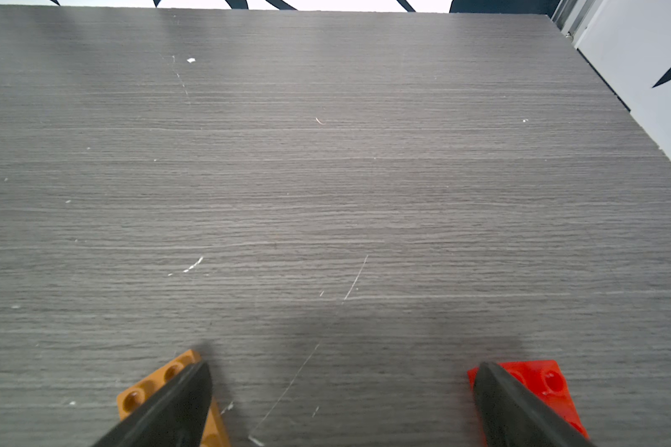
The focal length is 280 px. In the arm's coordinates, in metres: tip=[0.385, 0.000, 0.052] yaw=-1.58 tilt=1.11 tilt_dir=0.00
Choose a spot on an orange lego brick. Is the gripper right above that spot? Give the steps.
Orange lego brick: pixel (219, 446)
Going straight down, the gripper lands at: (355, 391)
Gap right in the image: about -0.051 m
Gap up in the image: about -0.018 m
Image right, in the arm's axes = (cos(yaw), sin(yaw)) = (cos(-1.58), sin(-1.58)) = (-0.009, -1.000)
Image up, in the arm's axes = (-sin(yaw), cos(yaw)) = (1.000, -0.009)
Move = gap right * image right + gap up * image up = -0.051 * (-0.009, -1.000) + (-0.018) * (1.000, -0.009) = (-0.018, 0.051) m
New position = tip + move = (0.385, 0.000) + (-0.018, 0.051) = (0.367, 0.051) m
Distance to move = sqrt((-0.018)^2 + 0.051^2) = 0.054 m
Lined up (within 0.02 m)? 0.054 >= 0.02, so no
